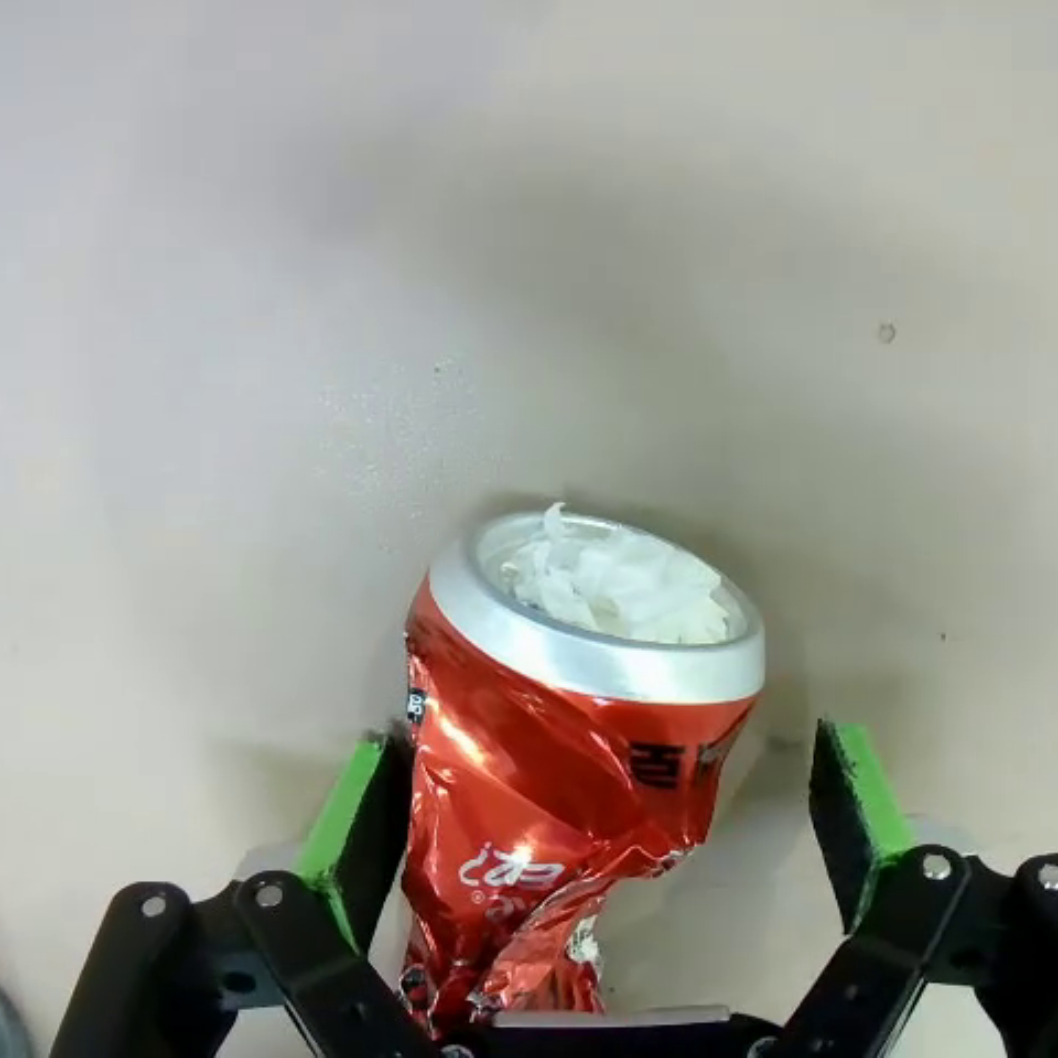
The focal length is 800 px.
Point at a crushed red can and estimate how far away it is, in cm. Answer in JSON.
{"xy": [571, 743], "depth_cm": 10.5}
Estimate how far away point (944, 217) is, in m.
0.137
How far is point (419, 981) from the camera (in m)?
0.118
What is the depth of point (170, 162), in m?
0.121
